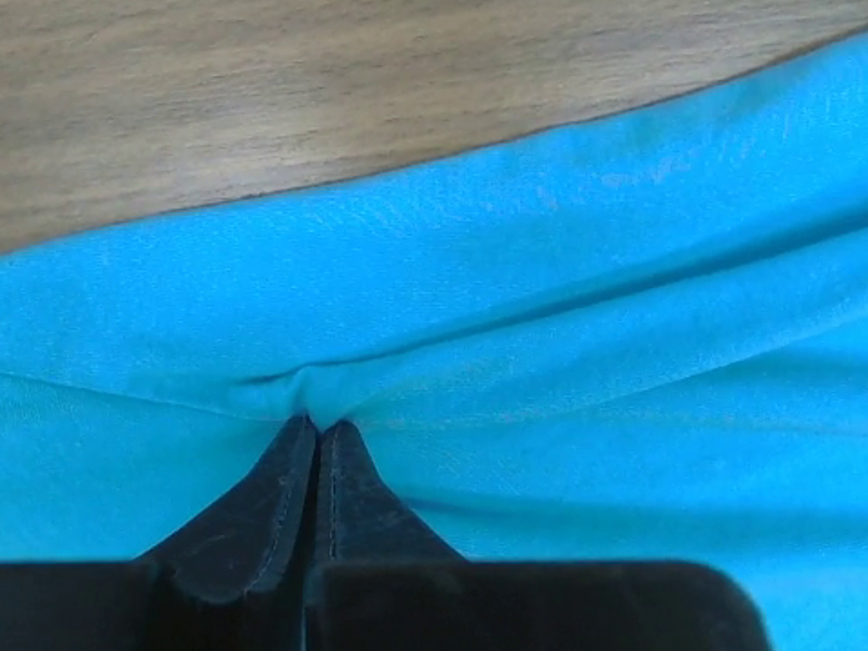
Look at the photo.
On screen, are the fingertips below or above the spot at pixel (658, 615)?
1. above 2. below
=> 1
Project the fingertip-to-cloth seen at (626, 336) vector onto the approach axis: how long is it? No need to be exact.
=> 12mm
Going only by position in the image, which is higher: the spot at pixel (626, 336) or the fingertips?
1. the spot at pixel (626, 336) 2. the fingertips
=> 1
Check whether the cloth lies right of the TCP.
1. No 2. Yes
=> 2
